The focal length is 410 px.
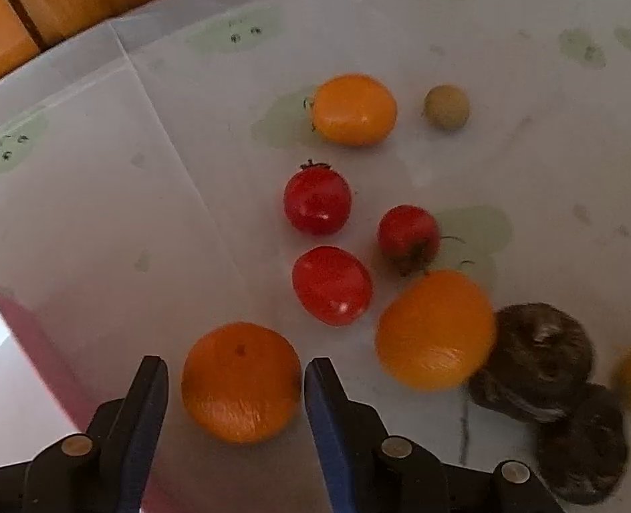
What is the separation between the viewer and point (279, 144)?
0.626ft

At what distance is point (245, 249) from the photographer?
166 mm

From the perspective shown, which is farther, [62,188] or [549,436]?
[62,188]

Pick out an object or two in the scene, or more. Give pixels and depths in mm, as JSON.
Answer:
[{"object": "orange", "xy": [240, 380], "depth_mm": 110}, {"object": "tan round fruit", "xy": [446, 108], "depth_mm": 187}, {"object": "pink-rimmed tray", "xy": [37, 347], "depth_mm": 128}]

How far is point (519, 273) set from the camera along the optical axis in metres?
0.163

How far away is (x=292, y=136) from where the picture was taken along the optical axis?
0.633 feet

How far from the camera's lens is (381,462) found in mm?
75

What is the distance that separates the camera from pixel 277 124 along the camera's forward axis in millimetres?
196

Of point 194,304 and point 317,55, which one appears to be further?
point 317,55

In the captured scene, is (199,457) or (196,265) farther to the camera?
(196,265)

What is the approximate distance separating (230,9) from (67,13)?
5.55 inches

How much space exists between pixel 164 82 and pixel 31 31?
162mm

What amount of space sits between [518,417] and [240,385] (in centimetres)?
9.3

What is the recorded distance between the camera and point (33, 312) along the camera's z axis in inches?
5.91

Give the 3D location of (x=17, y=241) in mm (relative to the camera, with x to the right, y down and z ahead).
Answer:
(-148, -8, 167)

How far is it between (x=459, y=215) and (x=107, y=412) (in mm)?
155

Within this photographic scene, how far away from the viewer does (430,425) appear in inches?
5.34

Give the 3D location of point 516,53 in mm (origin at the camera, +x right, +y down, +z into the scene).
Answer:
(142, -133, 230)
